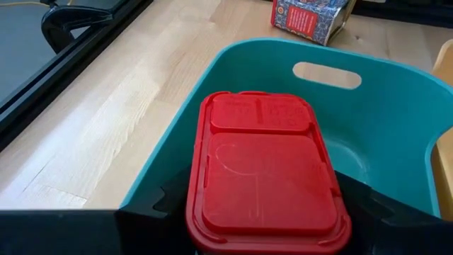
How far away from the fingertips is the red lid?
(a) 140 mm
(b) 72 mm
(c) 37 mm
Answer: c
